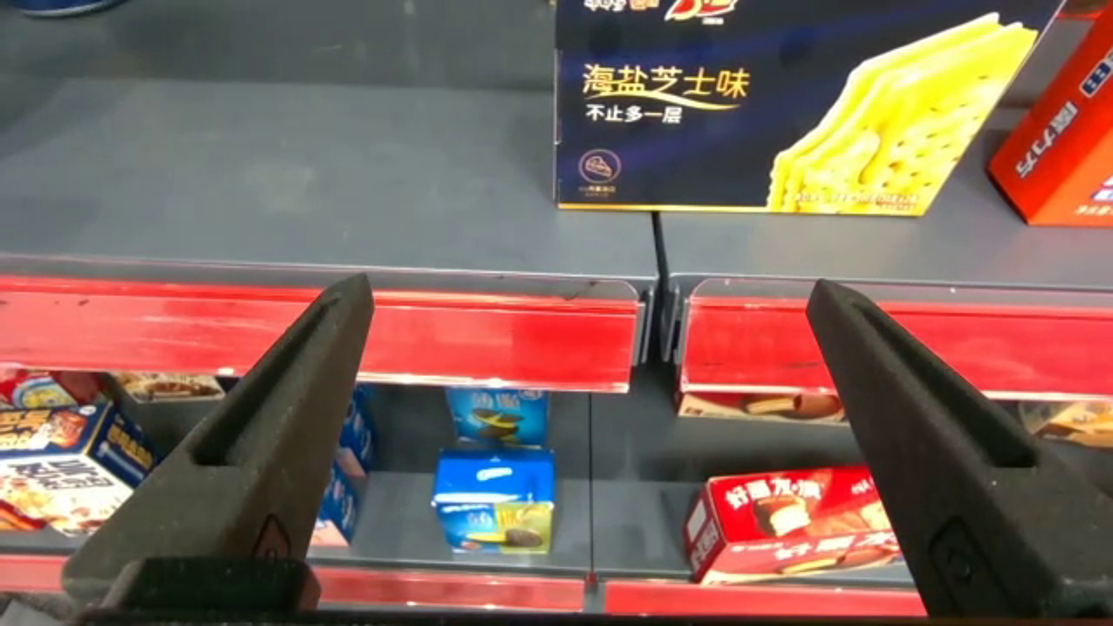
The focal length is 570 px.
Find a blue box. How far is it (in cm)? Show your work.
Position in the image: (764, 105)
Endpoints: (555, 107), (993, 107)
Apparent size = 993 − 555 = 438 px
True size ≈ 15.9 cm
Depth = focal length × true size ÷ apparent size = 570 × 15.9 ÷ 438 = 20.7 cm
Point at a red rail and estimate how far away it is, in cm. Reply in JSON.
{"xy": [487, 322], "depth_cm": 22.5}
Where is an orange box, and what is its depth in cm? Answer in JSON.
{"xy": [1061, 120], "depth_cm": 22.8}
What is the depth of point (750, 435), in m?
0.609
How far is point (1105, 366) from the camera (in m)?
0.224
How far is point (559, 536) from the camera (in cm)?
54.9
